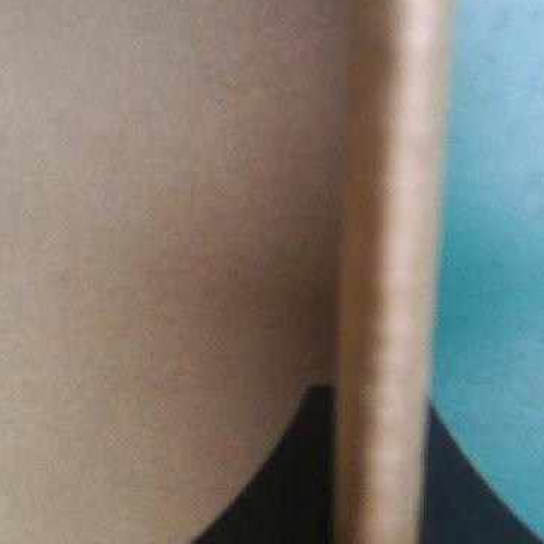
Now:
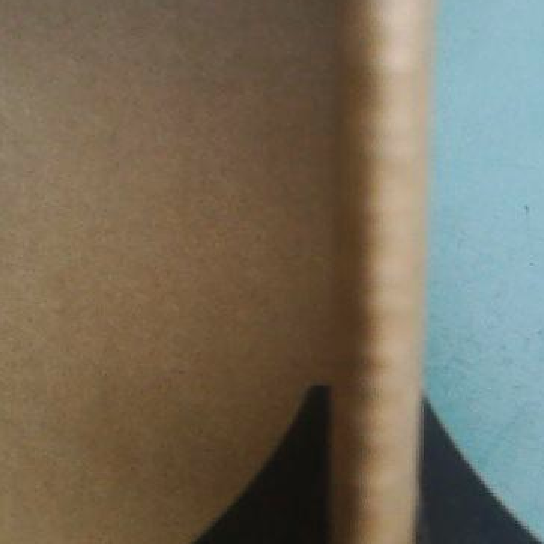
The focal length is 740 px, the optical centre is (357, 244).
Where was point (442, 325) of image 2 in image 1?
out of view
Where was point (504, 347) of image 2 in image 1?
out of view
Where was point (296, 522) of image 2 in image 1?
on the gripper
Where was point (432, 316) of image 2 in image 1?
out of view
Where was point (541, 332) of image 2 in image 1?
out of view
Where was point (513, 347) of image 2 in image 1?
out of view
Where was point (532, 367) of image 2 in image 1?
out of view
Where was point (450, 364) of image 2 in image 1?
out of view
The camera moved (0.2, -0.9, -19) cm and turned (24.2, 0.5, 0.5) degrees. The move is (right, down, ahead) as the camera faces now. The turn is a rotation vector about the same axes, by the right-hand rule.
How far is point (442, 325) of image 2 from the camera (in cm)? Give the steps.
Same point in image 1: out of view, so can't triangulate
Depth ≈ 33.1 cm
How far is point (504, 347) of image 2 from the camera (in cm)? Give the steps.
Same point in image 1: out of view, so can't triangulate
Depth ≈ 32.8 cm
